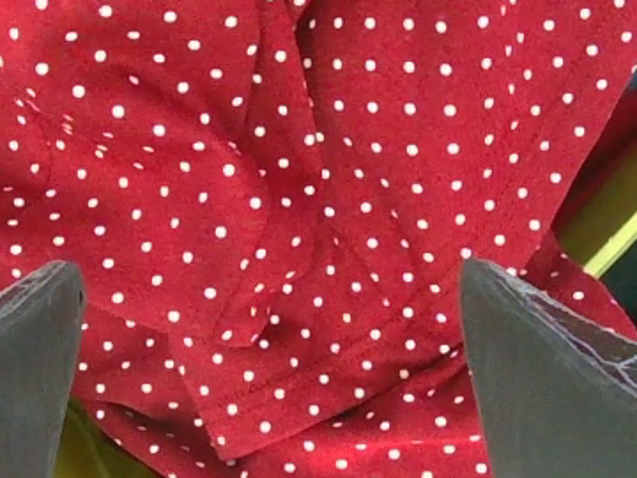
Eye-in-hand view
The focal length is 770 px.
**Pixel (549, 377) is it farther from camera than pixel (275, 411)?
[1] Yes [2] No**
[2]

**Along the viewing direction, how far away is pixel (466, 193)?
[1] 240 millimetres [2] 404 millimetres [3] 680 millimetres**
[1]

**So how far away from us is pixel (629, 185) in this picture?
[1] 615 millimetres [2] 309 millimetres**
[2]

